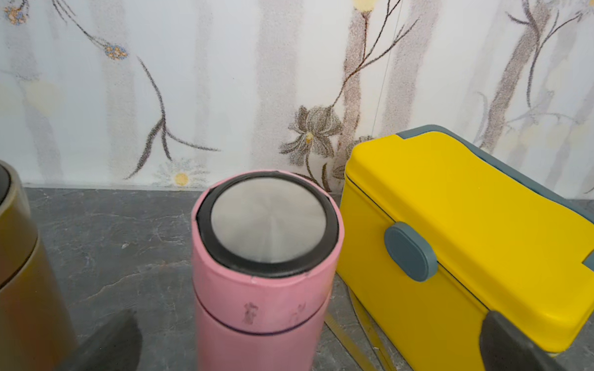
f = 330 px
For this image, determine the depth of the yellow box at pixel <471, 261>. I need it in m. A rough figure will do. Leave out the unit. 0.23
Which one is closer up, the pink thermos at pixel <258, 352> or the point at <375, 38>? pink thermos at pixel <258, 352>
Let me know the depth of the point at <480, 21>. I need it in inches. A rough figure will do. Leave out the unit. 16
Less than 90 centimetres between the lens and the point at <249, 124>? Yes.
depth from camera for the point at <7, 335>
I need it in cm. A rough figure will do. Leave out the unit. 14
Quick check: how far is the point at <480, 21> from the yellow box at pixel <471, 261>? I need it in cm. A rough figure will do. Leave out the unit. 33
